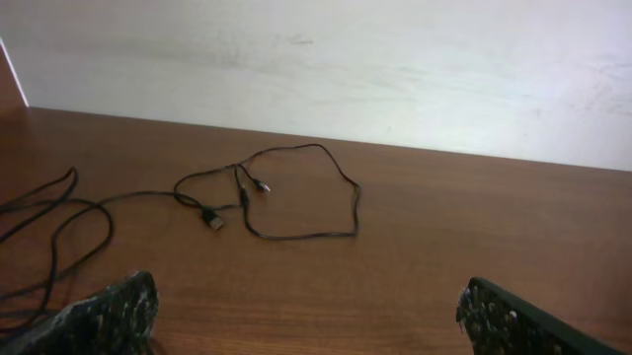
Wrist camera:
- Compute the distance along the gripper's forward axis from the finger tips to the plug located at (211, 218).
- about 252mm
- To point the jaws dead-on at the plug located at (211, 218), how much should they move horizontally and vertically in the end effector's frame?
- 125mm left and 140mm down
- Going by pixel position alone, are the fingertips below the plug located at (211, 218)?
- yes
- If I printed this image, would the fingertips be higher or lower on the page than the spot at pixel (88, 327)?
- higher
